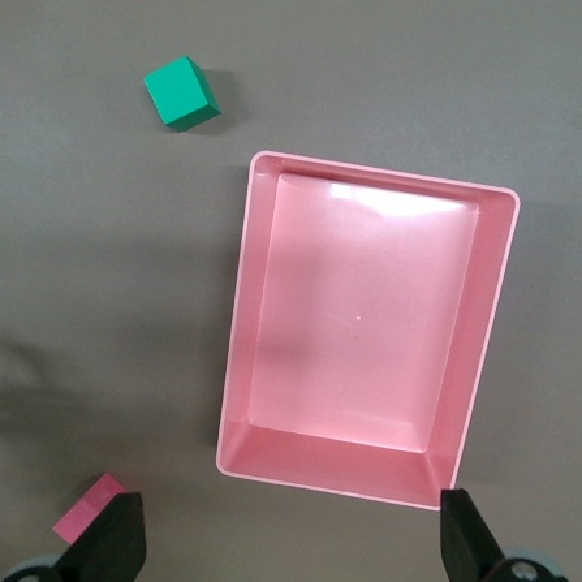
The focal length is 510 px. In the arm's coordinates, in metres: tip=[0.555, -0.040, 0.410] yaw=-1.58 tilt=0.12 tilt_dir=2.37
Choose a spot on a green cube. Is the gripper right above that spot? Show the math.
Green cube: at (180, 87)
Where the gripper would land: (342, 293)
Gap right in the image ≈ -0.156 m
Gap up in the image ≈ 0.211 m
Image right, in the arm's axes = (cos(yaw), sin(yaw)) = (cos(-1.58), sin(-1.58)) = (-0.009, -1.000)
Image up, in the arm's axes = (-sin(yaw), cos(yaw)) = (1.000, -0.009)
Move = gap right × image right + gap up × image up = -0.156 × (-0.009, -1.000) + 0.211 × (1.000, -0.009) = (0.212, 0.154) m
Target = tip + move = (0.555, -0.040) + (0.212, 0.154) = (0.767, 0.114) m
Distance to move = √(0.212² + 0.154²) = 0.262 m
Lined up (within 0.02 m)? 0.262 ≥ 0.02, so no
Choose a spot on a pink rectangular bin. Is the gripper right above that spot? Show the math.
Pink rectangular bin: at (373, 267)
Where the gripper would land: (342, 293)
Gap right in the image ≈ 0.034 m
Gap up in the image ≈ 0.029 m
Image right, in the arm's axes = (cos(yaw), sin(yaw)) = (cos(-1.58), sin(-1.58)) = (-0.009, -1.000)
Image up, in the arm's axes = (-sin(yaw), cos(yaw)) = (1.000, -0.009)
Move = gap right × image right + gap up × image up = 0.034 × (-0.009, -1.000) + 0.029 × (1.000, -0.009) = (0.029, -0.034) m
Target = tip + move = (0.555, -0.040) + (0.029, -0.034) = (0.584, -0.074) m
Distance to move = √(0.029² + (-0.034)²) = 0.045 m
Lined up (within 0.02 m)? 0.045 ≥ 0.02, so no
